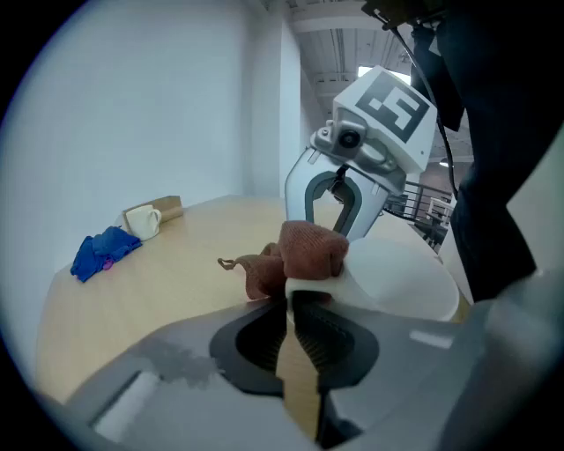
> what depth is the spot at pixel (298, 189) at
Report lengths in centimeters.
11.3 centimeters
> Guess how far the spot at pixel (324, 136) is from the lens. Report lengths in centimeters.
10.1 centimeters
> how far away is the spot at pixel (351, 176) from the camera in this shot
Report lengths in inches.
4.3 inches
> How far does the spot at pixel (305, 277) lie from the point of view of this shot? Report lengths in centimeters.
9.6 centimeters
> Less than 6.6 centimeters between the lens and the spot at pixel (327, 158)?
nope
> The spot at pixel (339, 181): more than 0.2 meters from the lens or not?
nope
